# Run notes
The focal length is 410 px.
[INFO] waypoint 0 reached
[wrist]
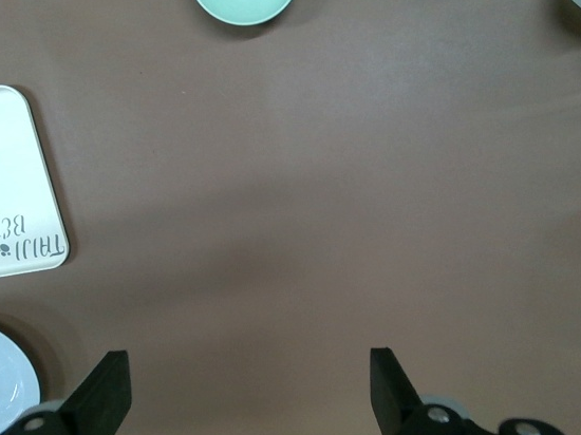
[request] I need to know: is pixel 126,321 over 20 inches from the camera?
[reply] yes
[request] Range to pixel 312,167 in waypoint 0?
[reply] 21.4 inches
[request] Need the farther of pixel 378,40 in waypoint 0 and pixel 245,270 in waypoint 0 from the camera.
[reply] pixel 245,270 in waypoint 0
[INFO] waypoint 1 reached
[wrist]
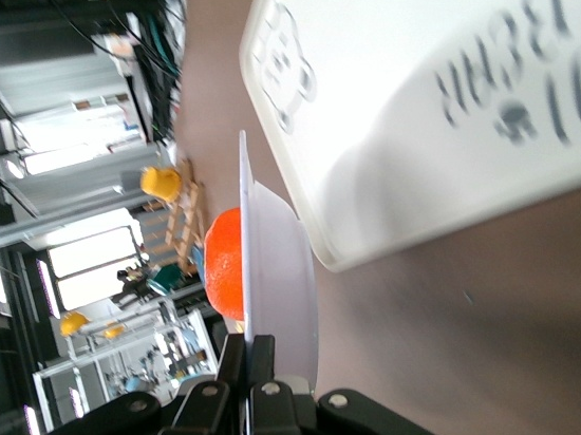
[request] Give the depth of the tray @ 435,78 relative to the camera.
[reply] 9.3 inches
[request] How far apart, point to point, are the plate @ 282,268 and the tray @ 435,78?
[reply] 5.8 inches
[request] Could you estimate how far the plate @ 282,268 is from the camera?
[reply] 7.3 inches
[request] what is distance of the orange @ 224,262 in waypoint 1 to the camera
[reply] 9.2 inches
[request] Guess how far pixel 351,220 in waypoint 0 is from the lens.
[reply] 21.9 inches
